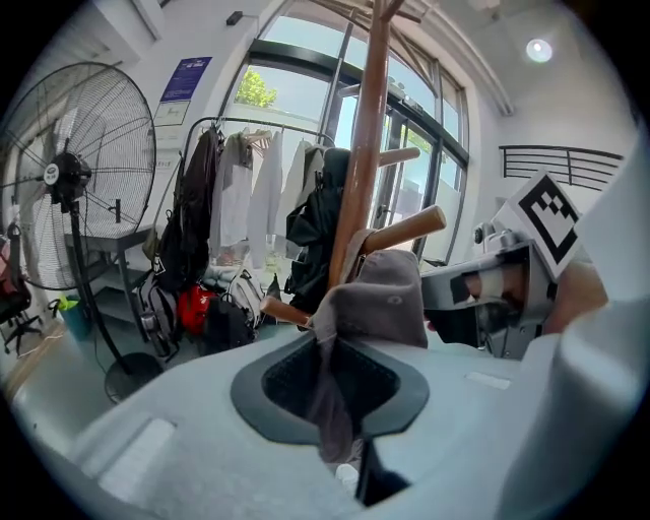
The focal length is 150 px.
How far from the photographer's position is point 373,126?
128 mm

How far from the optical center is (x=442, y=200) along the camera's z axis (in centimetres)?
187.5

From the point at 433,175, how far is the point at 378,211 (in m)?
1.092

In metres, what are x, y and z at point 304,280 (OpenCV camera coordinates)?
(-0.025, 0.027, 0.194)

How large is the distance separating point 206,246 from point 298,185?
68.5 centimetres

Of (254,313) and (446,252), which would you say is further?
(446,252)

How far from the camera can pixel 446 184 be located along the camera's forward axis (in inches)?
72.12

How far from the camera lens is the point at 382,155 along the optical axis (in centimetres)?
15.2

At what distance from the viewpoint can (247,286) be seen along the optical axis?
2.900 feet

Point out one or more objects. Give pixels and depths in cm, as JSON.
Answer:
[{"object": "upward-slanted peg", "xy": [406, 229], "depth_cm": 10.4}]

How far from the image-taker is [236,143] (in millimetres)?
643

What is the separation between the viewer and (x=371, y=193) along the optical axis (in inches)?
5.93

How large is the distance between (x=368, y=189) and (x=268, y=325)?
1.120m

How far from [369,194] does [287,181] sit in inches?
28.32

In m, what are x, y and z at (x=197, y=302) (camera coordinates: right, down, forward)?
(-0.856, 0.287, 0.847)

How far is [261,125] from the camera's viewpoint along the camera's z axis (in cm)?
77.0

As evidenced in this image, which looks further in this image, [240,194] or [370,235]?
[240,194]
